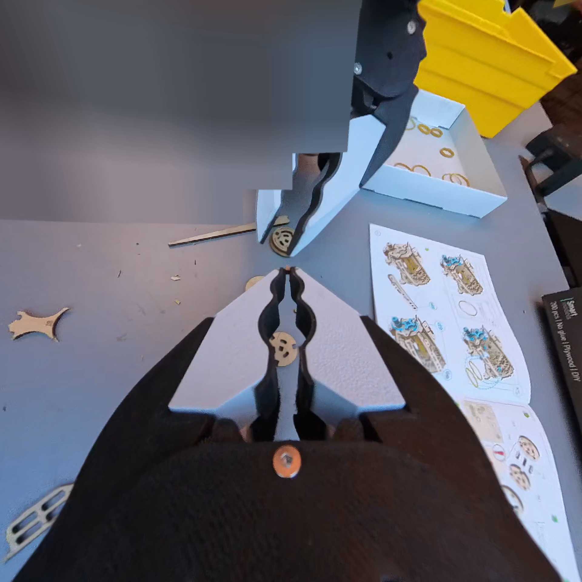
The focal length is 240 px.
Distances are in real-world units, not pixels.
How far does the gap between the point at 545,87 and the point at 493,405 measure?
1.399 ft

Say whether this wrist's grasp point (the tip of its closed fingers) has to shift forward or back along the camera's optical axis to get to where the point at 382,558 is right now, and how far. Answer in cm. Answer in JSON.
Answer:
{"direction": "back", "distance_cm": 11.5}

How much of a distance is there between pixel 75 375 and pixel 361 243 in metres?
0.237

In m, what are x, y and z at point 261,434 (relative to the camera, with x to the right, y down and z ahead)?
(-0.018, 0.089, 0.152)

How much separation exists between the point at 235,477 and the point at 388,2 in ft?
0.749

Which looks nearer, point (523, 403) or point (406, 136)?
point (523, 403)

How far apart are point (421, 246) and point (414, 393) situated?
22.8 cm

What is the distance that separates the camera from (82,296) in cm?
15.9

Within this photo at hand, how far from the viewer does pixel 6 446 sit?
12.3 centimetres

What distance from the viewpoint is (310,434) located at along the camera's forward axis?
0.518 feet

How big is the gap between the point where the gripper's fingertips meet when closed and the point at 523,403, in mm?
230

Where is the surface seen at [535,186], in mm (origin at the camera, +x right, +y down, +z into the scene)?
(372, -159, 371)

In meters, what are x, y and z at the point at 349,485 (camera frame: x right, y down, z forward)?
(0.011, 0.037, 0.047)

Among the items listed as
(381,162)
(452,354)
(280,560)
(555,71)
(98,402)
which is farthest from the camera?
(555,71)

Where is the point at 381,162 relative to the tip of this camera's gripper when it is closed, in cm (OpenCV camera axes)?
(6.2, -7.1, 0.8)

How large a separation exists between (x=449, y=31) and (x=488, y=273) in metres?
0.289

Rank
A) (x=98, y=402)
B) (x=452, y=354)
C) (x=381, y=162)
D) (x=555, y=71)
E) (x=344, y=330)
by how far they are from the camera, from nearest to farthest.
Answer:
(x=344, y=330)
(x=98, y=402)
(x=381, y=162)
(x=452, y=354)
(x=555, y=71)

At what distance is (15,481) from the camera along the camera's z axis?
0.118 m

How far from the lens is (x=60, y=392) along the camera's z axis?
0.447ft

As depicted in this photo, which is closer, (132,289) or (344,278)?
(132,289)

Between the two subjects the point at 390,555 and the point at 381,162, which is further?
the point at 381,162

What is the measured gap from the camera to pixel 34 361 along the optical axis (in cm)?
13.9

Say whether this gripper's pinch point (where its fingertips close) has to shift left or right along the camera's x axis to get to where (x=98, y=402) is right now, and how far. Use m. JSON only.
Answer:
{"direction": "left", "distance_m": 0.108}

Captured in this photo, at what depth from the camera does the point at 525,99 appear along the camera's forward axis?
0.342m

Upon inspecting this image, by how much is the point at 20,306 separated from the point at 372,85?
25.0 cm

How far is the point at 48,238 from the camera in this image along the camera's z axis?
168 mm

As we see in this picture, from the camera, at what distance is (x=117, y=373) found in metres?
0.146
